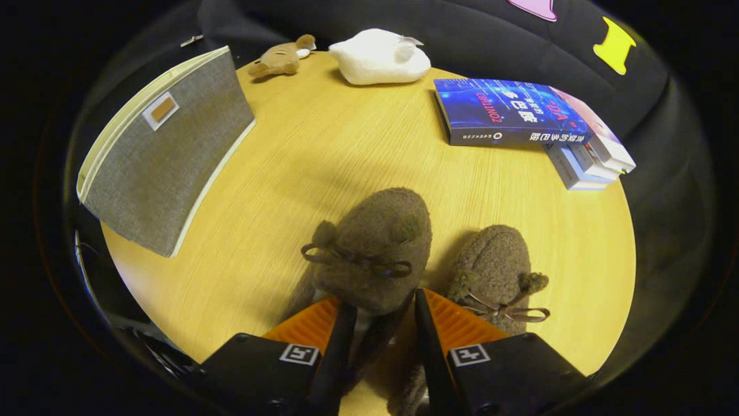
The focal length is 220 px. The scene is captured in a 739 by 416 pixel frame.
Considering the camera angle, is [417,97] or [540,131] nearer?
[540,131]

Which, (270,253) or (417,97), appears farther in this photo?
(417,97)

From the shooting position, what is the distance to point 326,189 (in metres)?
0.253

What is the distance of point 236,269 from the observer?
202mm

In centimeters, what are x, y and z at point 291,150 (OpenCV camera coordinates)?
(-10.9, -8.9, 28.7)

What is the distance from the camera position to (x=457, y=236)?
0.718 ft

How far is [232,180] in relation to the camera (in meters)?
0.261

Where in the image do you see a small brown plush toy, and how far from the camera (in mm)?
(282, 58), 373 mm

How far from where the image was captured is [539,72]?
35.7 centimetres

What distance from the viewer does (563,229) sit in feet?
0.694

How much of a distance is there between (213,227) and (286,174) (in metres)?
0.123

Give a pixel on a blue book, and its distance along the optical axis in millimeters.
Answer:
(512, 111), 254 millimeters

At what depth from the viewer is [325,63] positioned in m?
0.450

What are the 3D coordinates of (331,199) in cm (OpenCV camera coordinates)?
(-4.2, -1.1, 24.6)

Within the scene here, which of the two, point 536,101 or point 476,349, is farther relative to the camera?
point 536,101

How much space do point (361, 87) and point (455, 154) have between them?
24.7cm

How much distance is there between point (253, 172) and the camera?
0.267 meters

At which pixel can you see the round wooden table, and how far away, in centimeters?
(332,134), 30.3 centimeters

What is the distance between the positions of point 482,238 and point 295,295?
180 millimetres

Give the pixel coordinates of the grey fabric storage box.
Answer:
(166,151)

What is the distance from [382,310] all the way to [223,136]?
31.3 cm

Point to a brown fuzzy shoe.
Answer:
(376, 242)
